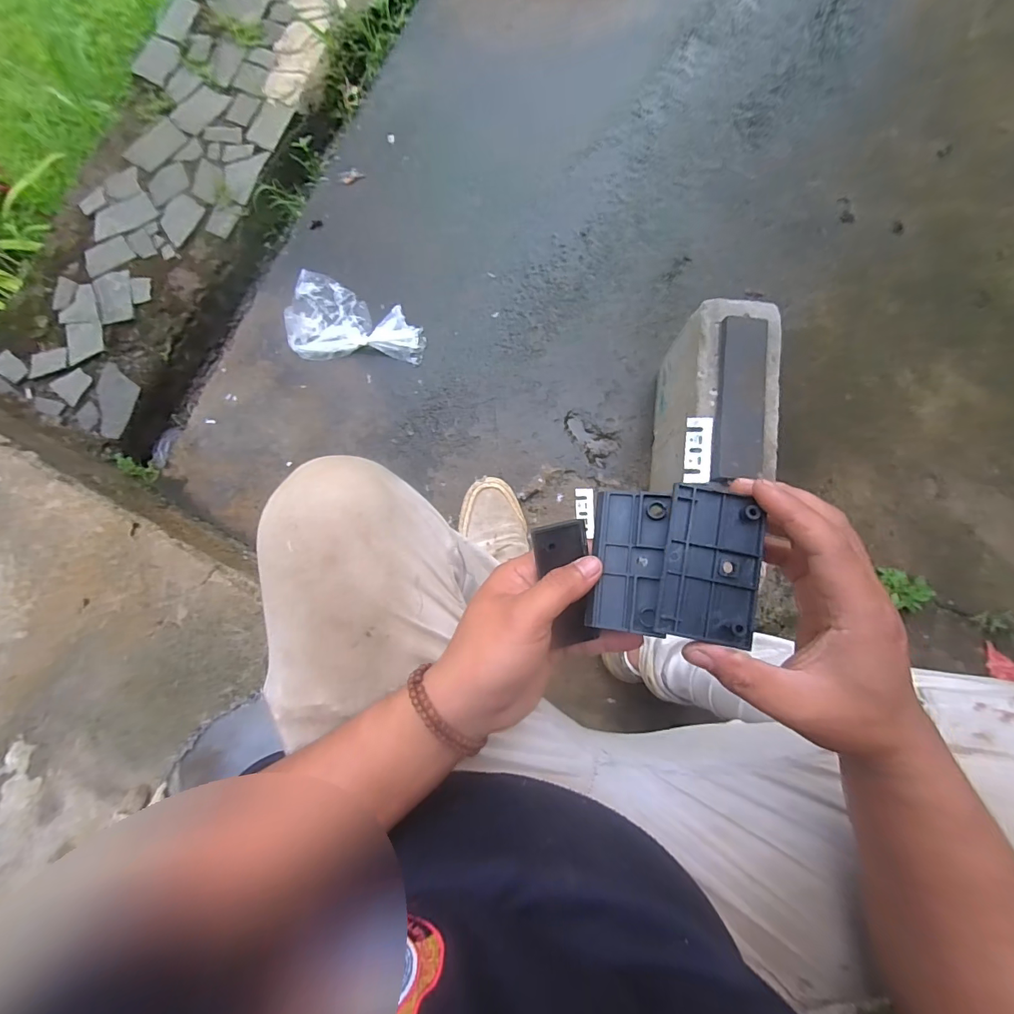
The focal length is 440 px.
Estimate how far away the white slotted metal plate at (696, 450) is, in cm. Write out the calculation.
Edge pixels: (700, 416), (696, 483)
Actual size ≈ 8.2 cm
Apparent size = √((700 - 696)² + (483 - 416)²) = 67 px
Depth = focal length · actual size / apparent size = 440 · 8.2 / 67 = 53.9 cm
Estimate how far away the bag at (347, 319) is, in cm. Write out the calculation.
Edge pixels: (286, 307), (420, 362)
Actual size ≈ 25.6 cm
Apparent size = √((420 - 286)² + (362 - 307)²) = 145 px
Depth = focal length · actual size / apparent size = 440 · 25.6 / 145 = 77.7 cm
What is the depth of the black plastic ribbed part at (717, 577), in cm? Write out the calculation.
Edge pixels: (719, 485), (703, 642)
Actual size ≈ 8.7 cm
Apparent size = √((719 - 703)² + (642 - 485)²) = 158 px
Depth = focal length · actual size / apparent size = 440 · 8.7 / 158 = 24.2 cm
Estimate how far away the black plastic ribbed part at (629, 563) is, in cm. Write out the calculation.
Edge pixels: (633, 492), (626, 633)
Actual size ≈ 8.4 cm
Apparent size = √((633 - 626)² + (633 - 492)²) = 141 px
Depth = focal length · actual size / apparent size = 440 · 8.4 / 141 = 26.2 cm
